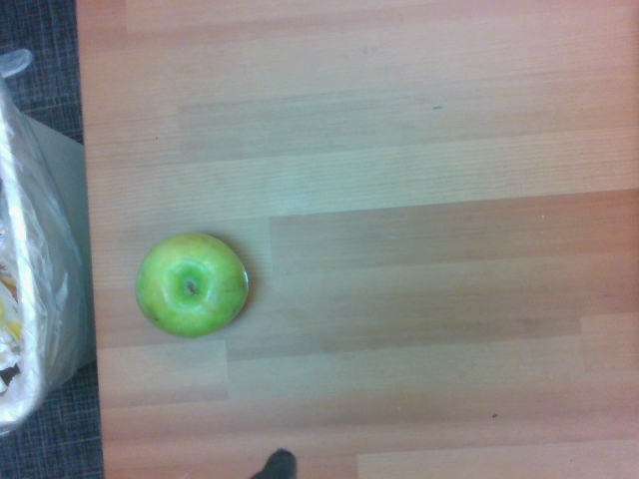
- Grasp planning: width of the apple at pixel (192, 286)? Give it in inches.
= 2.9
